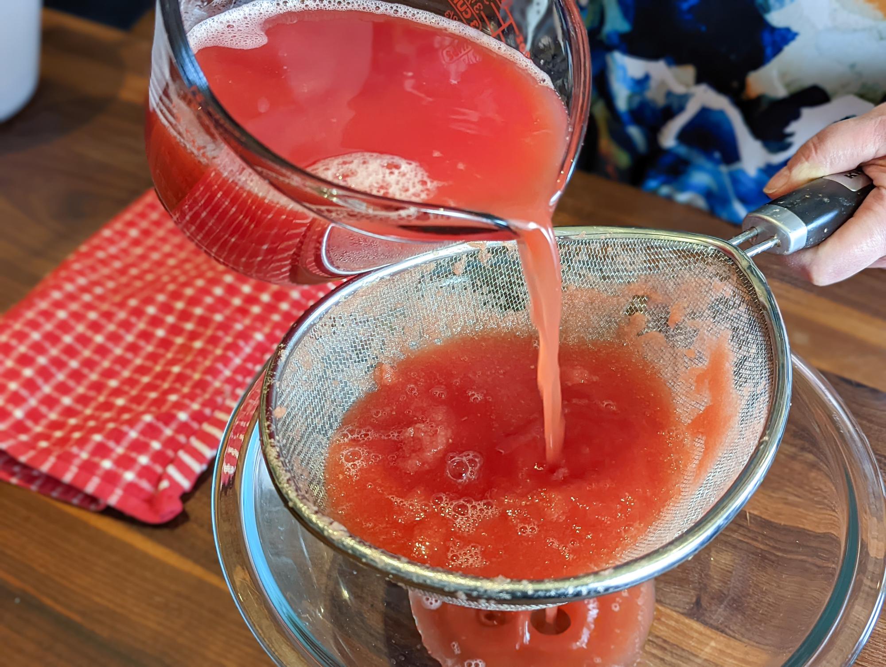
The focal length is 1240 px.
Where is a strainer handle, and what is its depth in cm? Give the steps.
Location: (805, 213)
Opposite edges: (731, 242), (871, 181)
Size in the image = √((871 − 731)² + (242 − 181)²) = 153 px
True size ≈ 5.6 cm
Distance = focal length × true size / size in the image = 1240 × 5.6 / 153 = 45.4 cm
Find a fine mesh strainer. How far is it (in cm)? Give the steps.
Location: (596, 307)
Opposite edges: (264, 436), (866, 192)
Size in the image = √((866 − 264)² + (436 − 192)²) = 650 px
True size ≈ 24.4 cm
Distance = focal length × true size / size in the image = 1240 × 24.4 / 650 = 46.5 cm
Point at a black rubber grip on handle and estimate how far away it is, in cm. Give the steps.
Location: (823, 206)
Opposite edges: (771, 203), (872, 188)
Size in the image = √((872 − 771)² + (203 − 188)²) = 102 px
True size ≈ 3.8 cm
Distance = focal length × true size / size in the image = 1240 × 3.8 / 102 = 46.2 cm
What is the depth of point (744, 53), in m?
0.599
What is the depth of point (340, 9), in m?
0.442
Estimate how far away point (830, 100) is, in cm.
59.6
